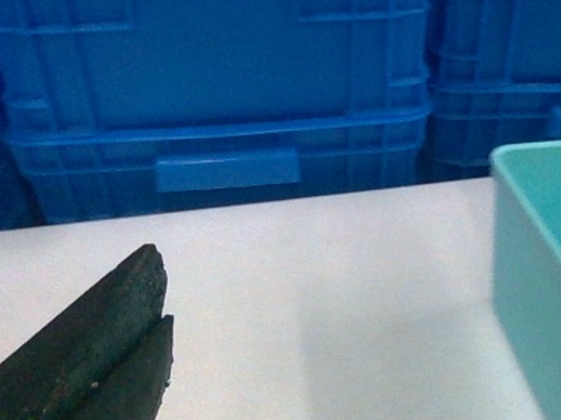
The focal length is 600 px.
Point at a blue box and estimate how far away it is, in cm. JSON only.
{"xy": [115, 174], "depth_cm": 44.9}
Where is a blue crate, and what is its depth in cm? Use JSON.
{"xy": [269, 3], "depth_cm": 40.3}
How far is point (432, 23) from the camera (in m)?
0.503
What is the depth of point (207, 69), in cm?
42.1
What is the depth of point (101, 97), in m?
0.421
